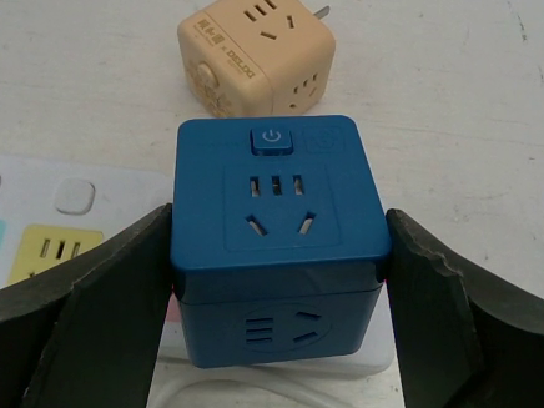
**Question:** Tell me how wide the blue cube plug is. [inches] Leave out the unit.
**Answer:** 2.2

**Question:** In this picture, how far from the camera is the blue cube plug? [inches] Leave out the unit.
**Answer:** 5.0

